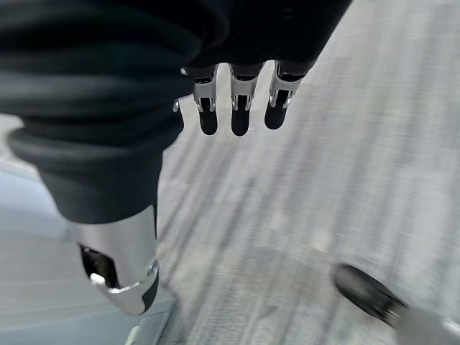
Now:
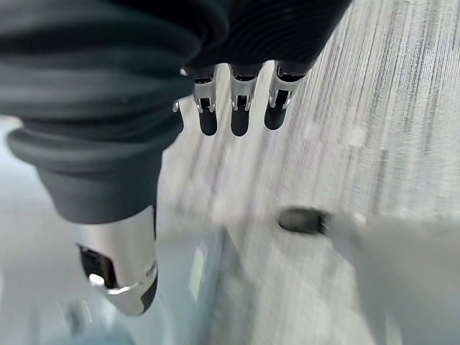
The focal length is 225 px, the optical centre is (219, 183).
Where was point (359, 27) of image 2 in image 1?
[359, 121]
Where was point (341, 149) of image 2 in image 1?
[314, 239]
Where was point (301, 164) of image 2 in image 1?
[273, 242]
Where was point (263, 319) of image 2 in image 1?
out of view
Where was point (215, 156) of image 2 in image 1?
[199, 210]
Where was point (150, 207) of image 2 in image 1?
on the gripper
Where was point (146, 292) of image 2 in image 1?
on the gripper
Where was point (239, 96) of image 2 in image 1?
on the gripper
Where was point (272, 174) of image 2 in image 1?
[244, 244]
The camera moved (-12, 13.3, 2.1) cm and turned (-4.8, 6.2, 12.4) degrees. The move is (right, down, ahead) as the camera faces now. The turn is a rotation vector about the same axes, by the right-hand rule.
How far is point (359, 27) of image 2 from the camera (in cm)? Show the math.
Same point in image 1: (359, 121)
Lens distortion: small
With the camera's turn undone = (359, 121) rotated by (4.8, -6.2, -12.4) degrees = (313, 79)
Disparity in y = 79 − 27 = 52 px
Pixels from centre = 79 − 183 = -104 px
Depth = (focal length × move down − pixels from centre × move ahead) ÷ disparity = (225 × 13.3 − (-104) × 2.1) ÷ 52 = (2992.5 − (-218.4)) ÷ 52 = 3210.9 ÷ 52 = 61.7 cm
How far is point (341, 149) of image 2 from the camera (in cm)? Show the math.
Same point in image 1: (314, 239)
Lens distortion: small
With the camera's turn undone = (314, 239) rotated by (4.8, -6.2, -12.4) degrees = (293, 200)
Disparity in y = 200 − 149 = 51 px
Pixels from centre = 200 − 183 = 17 px
Depth = (focal length × move down − pixels from centre × move ahead) ÷ disparity = (225 × 13.3 − 17 × 2.1) ÷ 51 = (2992.5 − 35.7) ÷ 51 = 2956.8 ÷ 51 = 58.0 cm
